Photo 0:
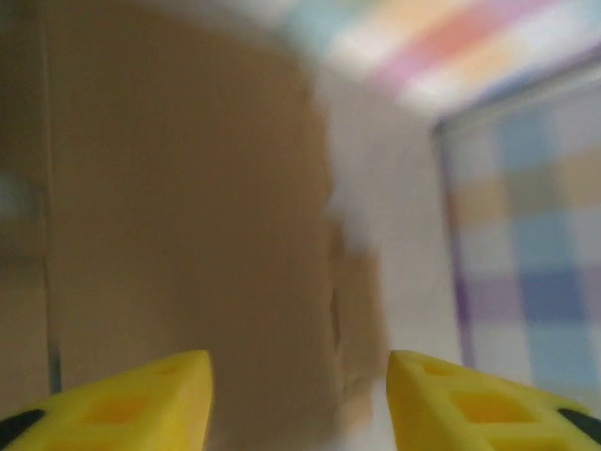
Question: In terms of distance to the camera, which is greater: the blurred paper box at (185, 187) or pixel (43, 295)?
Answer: The blurred paper box at (185, 187)

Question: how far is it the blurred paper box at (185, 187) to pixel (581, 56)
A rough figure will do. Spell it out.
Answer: Sixty-one centimetres

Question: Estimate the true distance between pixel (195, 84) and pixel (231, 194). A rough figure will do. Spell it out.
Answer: Twelve centimetres

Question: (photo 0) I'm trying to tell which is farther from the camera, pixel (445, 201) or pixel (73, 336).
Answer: Pixel (445, 201)

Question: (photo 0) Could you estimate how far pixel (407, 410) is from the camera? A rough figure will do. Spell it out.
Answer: Eight centimetres

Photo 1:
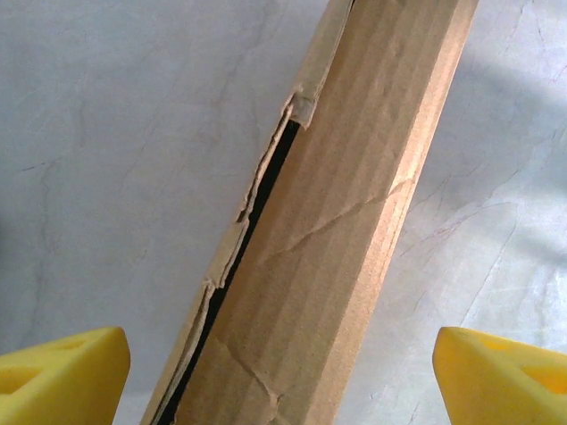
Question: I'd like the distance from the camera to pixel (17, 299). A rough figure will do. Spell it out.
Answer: Twenty-five centimetres

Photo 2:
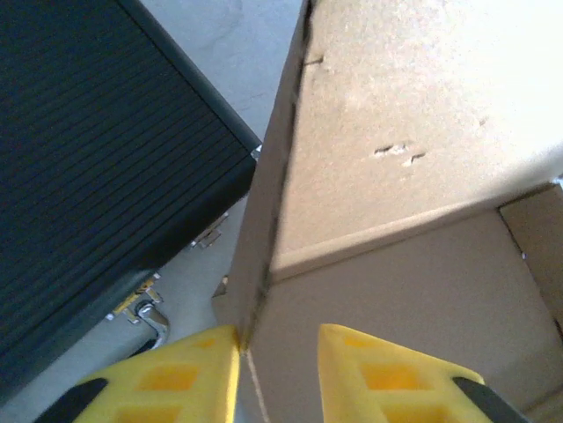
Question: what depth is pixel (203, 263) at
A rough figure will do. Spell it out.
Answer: Twenty-three centimetres

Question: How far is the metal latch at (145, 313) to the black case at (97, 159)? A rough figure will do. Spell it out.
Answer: Eight centimetres

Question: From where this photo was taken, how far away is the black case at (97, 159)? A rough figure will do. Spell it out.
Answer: Fifteen centimetres

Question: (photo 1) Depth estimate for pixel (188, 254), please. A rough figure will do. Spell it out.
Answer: Twenty-seven centimetres

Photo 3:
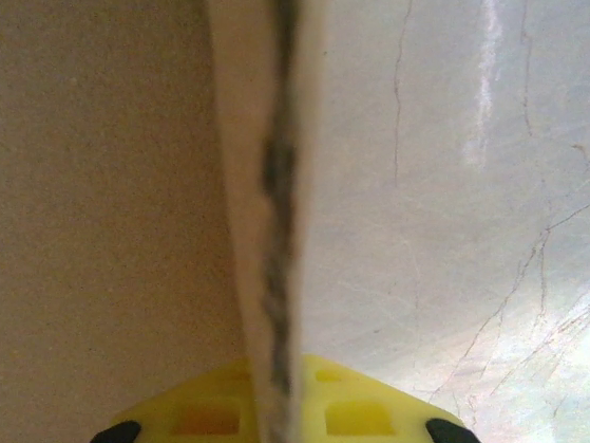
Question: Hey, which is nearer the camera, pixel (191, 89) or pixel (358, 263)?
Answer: Pixel (191, 89)

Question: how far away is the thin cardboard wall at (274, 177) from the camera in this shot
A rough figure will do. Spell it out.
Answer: Nine centimetres

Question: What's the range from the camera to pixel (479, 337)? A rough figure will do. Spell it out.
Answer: Fourteen centimetres

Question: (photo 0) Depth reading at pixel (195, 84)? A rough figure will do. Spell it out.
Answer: Thirty-eight centimetres

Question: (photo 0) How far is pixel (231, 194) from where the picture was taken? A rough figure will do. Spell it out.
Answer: Thirty-nine centimetres

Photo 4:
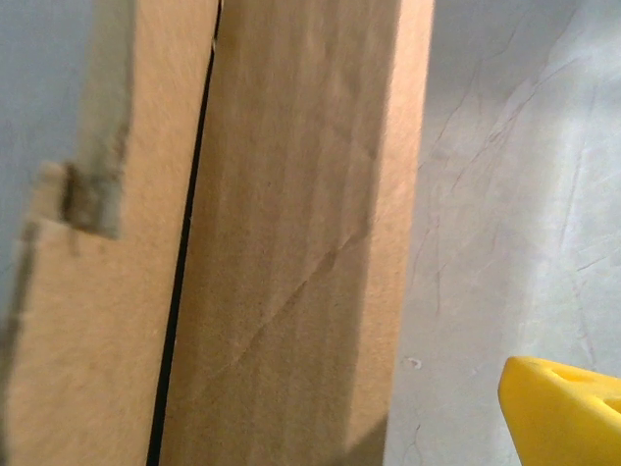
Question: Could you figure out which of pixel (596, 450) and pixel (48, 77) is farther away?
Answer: Pixel (48, 77)

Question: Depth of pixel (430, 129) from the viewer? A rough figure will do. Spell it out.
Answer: Twenty-four centimetres

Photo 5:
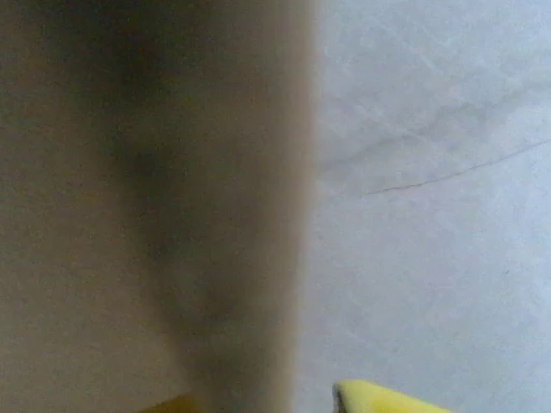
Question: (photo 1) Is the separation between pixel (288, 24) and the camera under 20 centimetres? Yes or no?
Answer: No

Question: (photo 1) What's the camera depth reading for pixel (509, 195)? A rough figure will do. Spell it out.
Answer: Thirty centimetres

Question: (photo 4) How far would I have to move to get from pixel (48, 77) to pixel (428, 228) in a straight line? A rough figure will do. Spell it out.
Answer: Twenty-eight centimetres

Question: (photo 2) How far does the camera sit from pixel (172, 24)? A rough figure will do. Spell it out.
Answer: Twenty-five centimetres

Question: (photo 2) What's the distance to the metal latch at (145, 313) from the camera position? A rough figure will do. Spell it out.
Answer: Eighteen centimetres

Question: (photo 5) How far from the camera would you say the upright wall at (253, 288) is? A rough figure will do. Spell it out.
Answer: Fourteen centimetres

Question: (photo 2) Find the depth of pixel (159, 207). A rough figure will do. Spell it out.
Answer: Sixteen centimetres

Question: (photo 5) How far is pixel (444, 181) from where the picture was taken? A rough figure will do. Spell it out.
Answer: Fourteen centimetres

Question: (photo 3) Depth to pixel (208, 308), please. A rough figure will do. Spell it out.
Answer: Eleven centimetres

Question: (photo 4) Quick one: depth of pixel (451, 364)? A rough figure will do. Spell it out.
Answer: Twenty-three centimetres

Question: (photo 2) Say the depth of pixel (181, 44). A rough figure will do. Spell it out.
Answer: Twenty-five centimetres

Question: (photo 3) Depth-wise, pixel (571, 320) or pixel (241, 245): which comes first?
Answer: Pixel (241, 245)

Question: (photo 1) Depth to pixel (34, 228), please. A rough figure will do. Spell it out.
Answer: Twenty-six centimetres

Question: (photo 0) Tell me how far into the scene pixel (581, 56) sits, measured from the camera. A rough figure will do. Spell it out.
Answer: Fifty-seven centimetres

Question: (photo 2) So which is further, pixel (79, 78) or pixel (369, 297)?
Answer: Pixel (369, 297)

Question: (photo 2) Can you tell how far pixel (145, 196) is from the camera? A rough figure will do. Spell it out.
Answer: Sixteen centimetres

